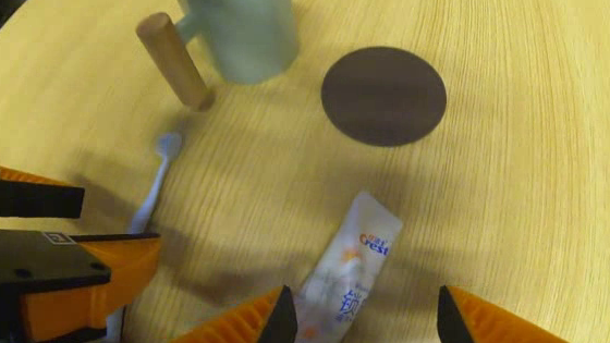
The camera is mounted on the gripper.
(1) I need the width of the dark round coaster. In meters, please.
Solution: 0.084
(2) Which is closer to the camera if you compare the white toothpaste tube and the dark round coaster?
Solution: white toothpaste tube
